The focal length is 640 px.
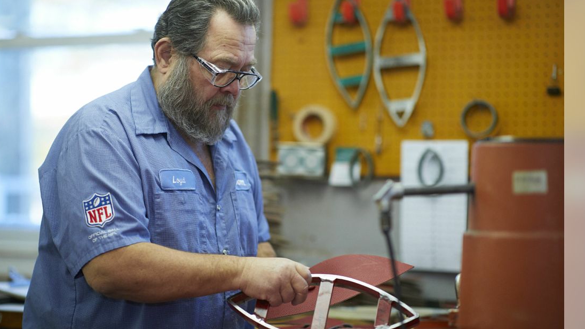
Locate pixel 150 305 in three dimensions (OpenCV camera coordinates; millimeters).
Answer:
(-283, 280, 1271)

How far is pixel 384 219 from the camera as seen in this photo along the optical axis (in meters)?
0.79

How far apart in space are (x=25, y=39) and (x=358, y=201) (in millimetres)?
2074

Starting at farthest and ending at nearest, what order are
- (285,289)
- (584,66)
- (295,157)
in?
(295,157), (285,289), (584,66)

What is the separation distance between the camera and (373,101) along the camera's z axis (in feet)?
9.75

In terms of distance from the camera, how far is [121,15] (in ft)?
11.3

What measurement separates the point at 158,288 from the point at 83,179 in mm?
246

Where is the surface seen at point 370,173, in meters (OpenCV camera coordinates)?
(0.36, 0.04, 2.94)

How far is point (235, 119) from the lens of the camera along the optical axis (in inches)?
122

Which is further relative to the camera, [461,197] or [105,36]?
[105,36]

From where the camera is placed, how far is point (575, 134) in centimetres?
67

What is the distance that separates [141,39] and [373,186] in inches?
56.6

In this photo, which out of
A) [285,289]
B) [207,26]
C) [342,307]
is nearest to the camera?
[285,289]

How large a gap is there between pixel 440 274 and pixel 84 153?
202 cm

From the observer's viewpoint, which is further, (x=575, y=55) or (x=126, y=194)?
(x=126, y=194)

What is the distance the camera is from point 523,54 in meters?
2.76

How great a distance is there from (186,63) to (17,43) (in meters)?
2.55

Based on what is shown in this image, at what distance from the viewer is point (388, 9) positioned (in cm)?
290

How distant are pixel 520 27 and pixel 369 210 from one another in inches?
40.5

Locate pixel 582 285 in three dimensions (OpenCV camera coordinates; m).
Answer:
(0.30, 0.13, 0.68)

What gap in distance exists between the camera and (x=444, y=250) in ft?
9.26

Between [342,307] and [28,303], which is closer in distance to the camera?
[28,303]

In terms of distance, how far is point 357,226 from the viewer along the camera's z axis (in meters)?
3.01
